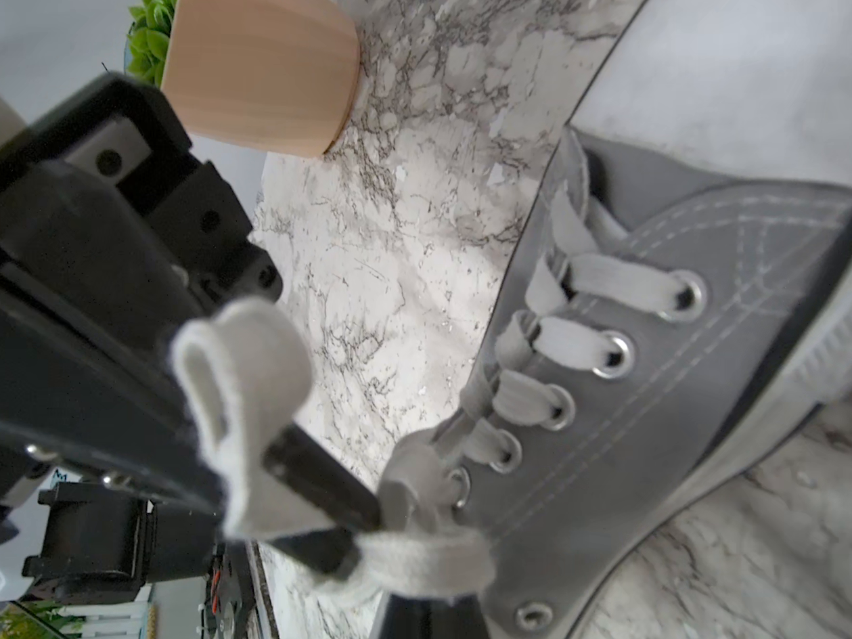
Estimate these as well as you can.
[request] If the gripper closed right now aiming at the shoe, on which side of the shoe, from the camera's view, would the gripper close, left or right?
[a] left
[b] right
[reply] [a]
[request] If the camera image were mistakenly flipped horizontally, would the shoe appear to the left or right of the gripper?
[a] left
[b] right
[reply] [a]
